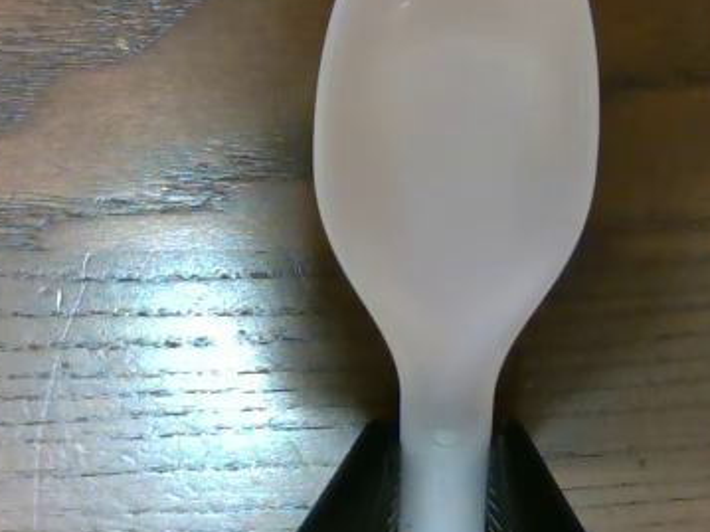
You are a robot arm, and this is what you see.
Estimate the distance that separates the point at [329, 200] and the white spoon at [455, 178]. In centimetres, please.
1.7 centimetres.
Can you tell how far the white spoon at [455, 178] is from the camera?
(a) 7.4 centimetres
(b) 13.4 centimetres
a
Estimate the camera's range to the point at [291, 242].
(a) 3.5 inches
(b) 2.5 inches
a
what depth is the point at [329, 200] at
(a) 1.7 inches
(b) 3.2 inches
b
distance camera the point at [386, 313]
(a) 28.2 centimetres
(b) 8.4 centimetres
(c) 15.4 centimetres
b
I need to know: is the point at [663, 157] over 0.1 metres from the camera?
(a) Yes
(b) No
b
